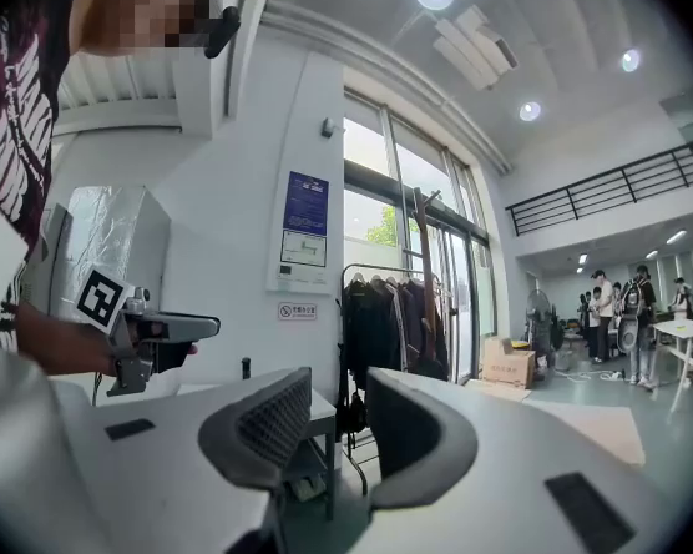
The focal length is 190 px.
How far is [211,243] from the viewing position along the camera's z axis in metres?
0.92

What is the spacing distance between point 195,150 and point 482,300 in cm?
420.3

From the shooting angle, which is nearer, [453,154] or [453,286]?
[453,286]

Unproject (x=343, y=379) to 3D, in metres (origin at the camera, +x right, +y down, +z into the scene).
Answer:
(-0.016, 0.653, 1.106)

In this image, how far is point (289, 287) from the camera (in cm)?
108.9

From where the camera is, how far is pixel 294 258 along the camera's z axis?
1.12 meters

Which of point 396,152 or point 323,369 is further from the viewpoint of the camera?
point 396,152

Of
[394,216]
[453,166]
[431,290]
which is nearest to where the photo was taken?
[431,290]

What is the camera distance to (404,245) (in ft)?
6.70

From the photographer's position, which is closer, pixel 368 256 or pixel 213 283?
pixel 213 283

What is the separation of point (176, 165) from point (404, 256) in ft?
7.06

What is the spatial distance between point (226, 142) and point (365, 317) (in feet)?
5.00

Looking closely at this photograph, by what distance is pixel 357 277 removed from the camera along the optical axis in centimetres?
130.3

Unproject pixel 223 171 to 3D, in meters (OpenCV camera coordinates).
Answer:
(-0.787, -0.687, 0.989)

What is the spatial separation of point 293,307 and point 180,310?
64.8 cm

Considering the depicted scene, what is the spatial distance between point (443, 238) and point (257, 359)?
2652mm

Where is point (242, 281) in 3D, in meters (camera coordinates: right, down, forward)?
(-0.590, 0.024, 0.981)

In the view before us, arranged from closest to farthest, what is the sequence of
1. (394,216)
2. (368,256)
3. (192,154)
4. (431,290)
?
(431,290), (192,154), (368,256), (394,216)

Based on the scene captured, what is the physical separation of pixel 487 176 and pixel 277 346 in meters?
5.29

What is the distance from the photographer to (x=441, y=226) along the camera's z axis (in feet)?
8.34

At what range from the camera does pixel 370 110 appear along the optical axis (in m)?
2.46

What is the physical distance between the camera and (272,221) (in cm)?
109.1

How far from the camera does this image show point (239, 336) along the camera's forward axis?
93.6 centimetres
